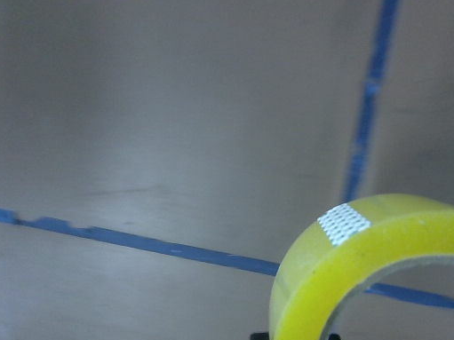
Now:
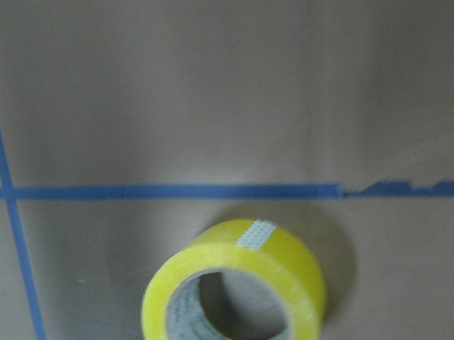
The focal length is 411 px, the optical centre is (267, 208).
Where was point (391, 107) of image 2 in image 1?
[54, 160]
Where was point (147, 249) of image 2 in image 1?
out of view
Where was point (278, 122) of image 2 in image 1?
out of view
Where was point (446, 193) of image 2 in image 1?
[94, 237]
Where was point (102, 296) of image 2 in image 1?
out of view
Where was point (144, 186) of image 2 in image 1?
out of view
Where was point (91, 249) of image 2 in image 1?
out of view
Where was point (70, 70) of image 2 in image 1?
out of view
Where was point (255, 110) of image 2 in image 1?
out of view
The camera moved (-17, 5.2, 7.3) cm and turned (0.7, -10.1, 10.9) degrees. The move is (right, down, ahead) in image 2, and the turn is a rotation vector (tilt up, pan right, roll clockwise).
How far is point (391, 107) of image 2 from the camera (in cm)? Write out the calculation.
Same point in image 1: (54, 160)
Lens distortion: small
With the camera's turn undone = (54, 160) rotated by (-0.7, 10.1, -10.9) degrees = (135, 200)
Parallax in x = 135 - 391 = -256 px
Pixels from centre = 135 - 267 = -132 px
Depth = (focal length * move right - pixels from centre * move ahead) / parallax = (411 * (-17) - (-132) * 7.3) / (-256) = (-6987 - (-963.6)) / (-256) = -6023.4 / (-256) = 23.5 cm
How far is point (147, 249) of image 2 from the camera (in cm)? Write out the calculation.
Same point in image 1: out of view, so can't triangulate
Depth by eye: about 29.9 cm
